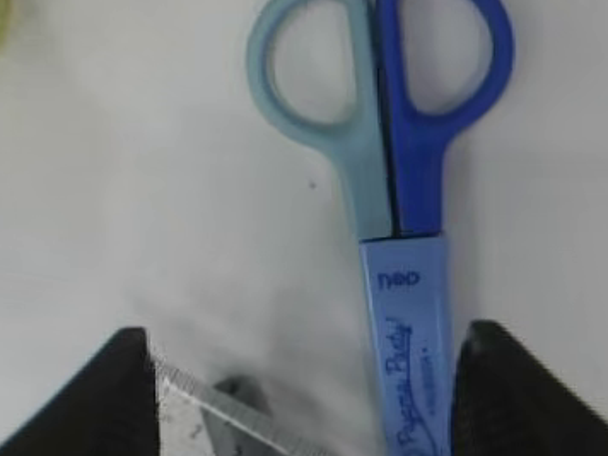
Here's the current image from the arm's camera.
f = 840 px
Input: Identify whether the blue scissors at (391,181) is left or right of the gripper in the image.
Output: right
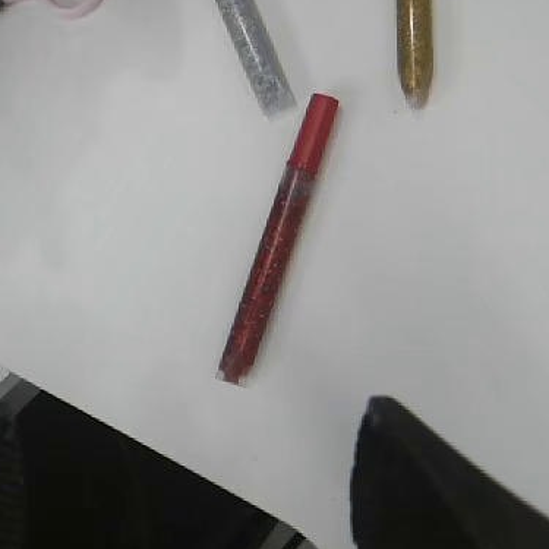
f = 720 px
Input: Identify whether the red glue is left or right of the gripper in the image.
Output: right
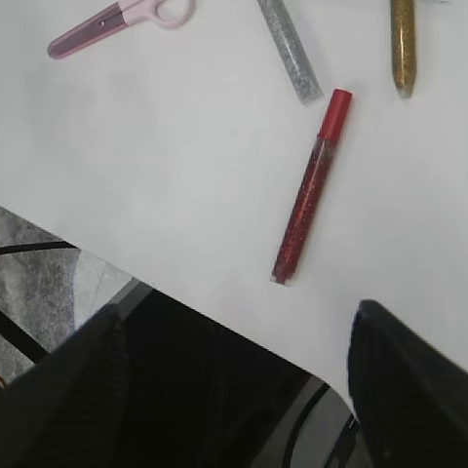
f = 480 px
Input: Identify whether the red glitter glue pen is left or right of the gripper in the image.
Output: right
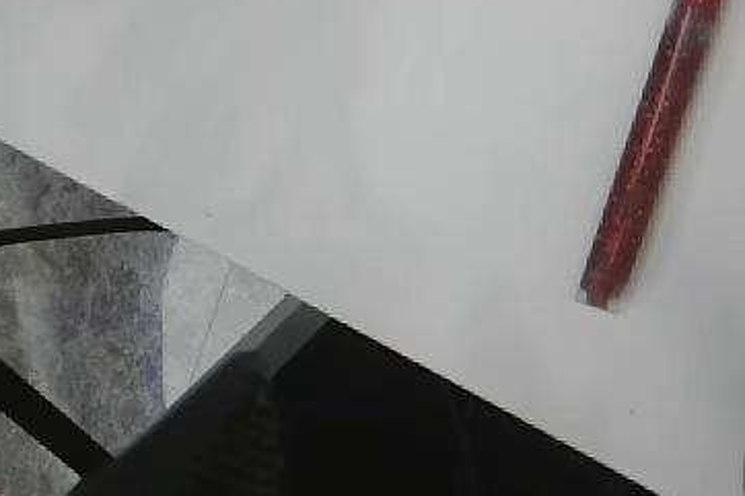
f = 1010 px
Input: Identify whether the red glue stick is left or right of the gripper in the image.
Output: right
